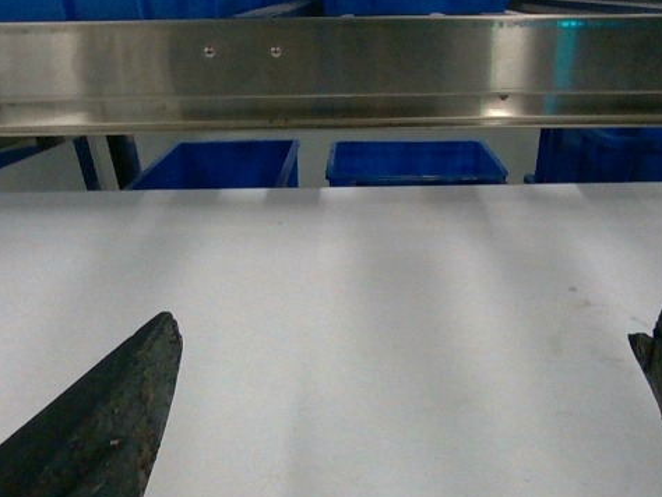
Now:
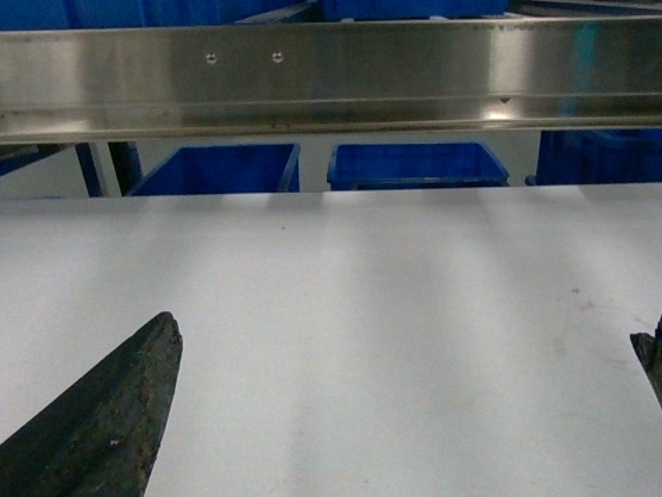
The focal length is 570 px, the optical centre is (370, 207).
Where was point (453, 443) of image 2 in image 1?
[448, 440]
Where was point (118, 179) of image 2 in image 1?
[115, 173]
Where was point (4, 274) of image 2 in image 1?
[0, 267]
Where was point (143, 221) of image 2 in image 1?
[140, 215]
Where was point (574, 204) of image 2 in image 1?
[572, 203]
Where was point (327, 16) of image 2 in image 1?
[327, 11]
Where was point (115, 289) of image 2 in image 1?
[111, 283]
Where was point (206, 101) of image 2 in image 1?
[204, 95]
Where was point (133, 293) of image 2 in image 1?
[129, 288]
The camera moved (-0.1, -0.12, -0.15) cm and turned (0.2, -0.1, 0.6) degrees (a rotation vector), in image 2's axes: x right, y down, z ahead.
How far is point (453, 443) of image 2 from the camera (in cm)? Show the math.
In image 1: (448, 440)
Lens distortion: small
Without the rotation = (448, 440) rotated by (-0.2, 0.1, -0.6) degrees = (452, 442)
Shift in x = 452 - 453 = -1 px, too small to triangulate
Depth ≈ 32.9 cm
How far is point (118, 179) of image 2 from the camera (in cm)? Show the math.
In image 1: (115, 173)
Lens distortion: small
Without the rotation = (115, 173) rotated by (-0.2, 0.1, -0.6) degrees = (116, 178)
Shift in x = 116 - 118 = -2 px, too small to triangulate
Depth ≈ 131.8 cm
